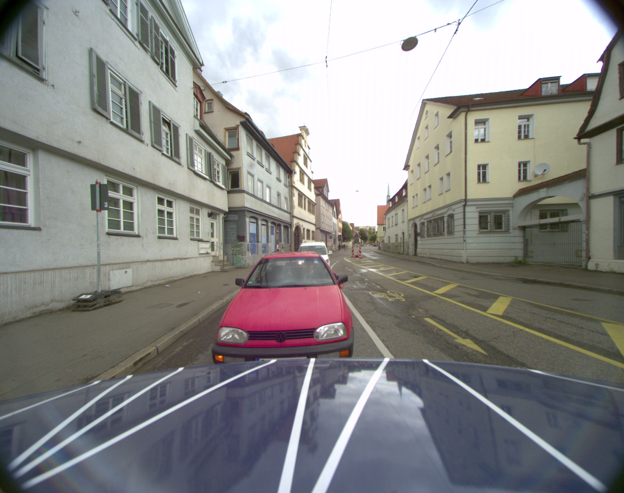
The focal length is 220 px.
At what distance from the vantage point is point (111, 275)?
6.14 metres

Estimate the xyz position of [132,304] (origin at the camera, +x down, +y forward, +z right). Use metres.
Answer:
(1.52, 6.01, -4.96)

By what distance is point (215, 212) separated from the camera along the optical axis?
41.3 feet

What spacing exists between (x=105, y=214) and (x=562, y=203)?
23.6 meters

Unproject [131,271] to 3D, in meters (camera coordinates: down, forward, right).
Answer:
(0.69, 6.79, -5.64)

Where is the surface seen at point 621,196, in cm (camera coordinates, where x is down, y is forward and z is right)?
(-226, 935, 1315)

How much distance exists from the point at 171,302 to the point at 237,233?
8.40m

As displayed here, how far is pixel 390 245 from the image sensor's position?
38026mm

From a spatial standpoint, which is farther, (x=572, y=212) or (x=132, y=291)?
(x=572, y=212)

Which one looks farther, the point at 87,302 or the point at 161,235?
the point at 161,235

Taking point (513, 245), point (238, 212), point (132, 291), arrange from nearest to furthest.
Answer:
1. point (132, 291)
2. point (238, 212)
3. point (513, 245)

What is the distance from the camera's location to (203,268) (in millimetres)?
11107

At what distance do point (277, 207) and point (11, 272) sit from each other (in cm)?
1647

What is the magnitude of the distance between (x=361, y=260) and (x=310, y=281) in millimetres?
18094

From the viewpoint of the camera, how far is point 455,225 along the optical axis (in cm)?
1655

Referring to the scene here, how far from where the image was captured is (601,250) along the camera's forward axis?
10.1m

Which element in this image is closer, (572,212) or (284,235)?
(572,212)

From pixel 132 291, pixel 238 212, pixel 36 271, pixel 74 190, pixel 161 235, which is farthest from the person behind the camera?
pixel 238 212

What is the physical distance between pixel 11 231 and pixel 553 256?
2462 centimetres

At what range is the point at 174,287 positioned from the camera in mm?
8286

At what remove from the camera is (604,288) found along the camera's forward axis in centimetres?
744

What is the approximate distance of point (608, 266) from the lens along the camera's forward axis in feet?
31.9

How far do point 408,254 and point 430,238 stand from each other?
6789mm
